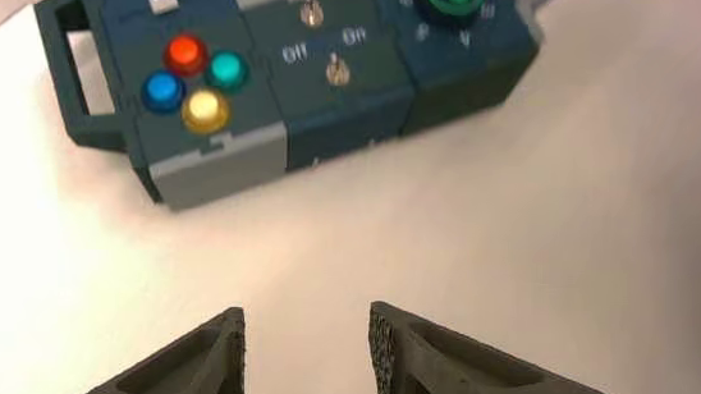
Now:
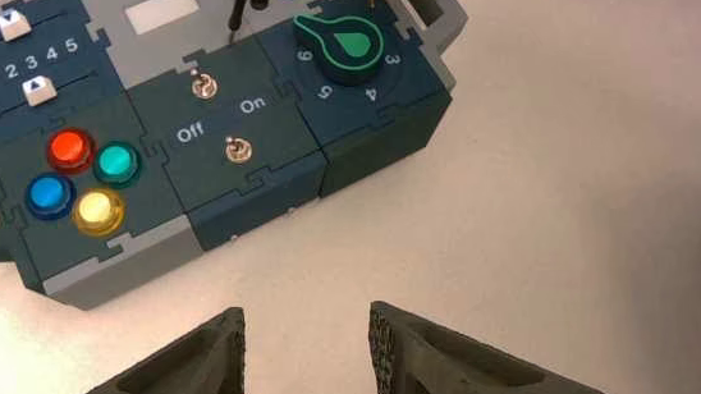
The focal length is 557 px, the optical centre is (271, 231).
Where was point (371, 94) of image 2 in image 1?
[465, 38]
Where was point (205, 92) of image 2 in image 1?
[311, 19]
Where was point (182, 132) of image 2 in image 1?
[288, 51]
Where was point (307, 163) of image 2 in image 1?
[399, 94]
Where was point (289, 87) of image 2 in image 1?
[390, 23]
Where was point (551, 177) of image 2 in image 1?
[620, 148]
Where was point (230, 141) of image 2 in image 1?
[331, 64]
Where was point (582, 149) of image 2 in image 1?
[653, 126]
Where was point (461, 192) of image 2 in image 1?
[531, 151]
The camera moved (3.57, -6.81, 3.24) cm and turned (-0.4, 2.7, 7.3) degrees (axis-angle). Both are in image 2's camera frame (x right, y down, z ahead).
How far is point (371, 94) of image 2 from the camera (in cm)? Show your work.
In image 1: (465, 38)
Lens distortion: small
With the camera's turn undone = (465, 38) rotated by (0.4, -2.7, -7.3) degrees = (411, 15)
Parallax in y = 15 - 94 = -79 px
Pixels from centre = 15 - 231 = -216 px
Depth = (focal length * move down - pixels from centre * move ahead) / parallax = (557 * (-6.81) - (-216) * 3.24) / (-79) = (-3793.17 - (-699.84)) / (-79) = -3093.33 / (-79) = 39.2 cm
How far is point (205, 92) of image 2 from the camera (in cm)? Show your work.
In image 1: (311, 19)
Lens distortion: small
With the camera's turn undone = (311, 19) rotated by (0.4, -2.7, -7.3) degrees = (257, 13)
Parallax in y = 13 - 92 = -79 px
Pixels from centre = 13 - 231 = -218 px
Depth = (focal length * move down - pixels from centre * move ahead) / parallax = (557 * (-6.81) - (-218) * 3.24) / (-79) = (-3793.17 - (-706.32)) / (-79) = -3086.85 / (-79) = 39.1 cm
